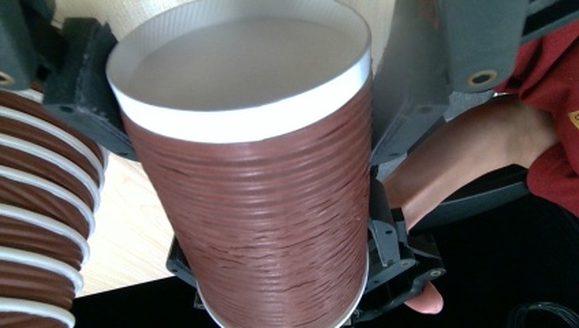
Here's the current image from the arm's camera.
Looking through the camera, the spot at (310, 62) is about 62 mm away.
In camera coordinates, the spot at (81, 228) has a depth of 135 mm.
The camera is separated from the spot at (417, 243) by 142 mm.
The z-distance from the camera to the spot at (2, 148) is 112 mm.
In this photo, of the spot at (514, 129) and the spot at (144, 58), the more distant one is the spot at (514, 129).
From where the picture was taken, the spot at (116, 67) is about 67 mm away.
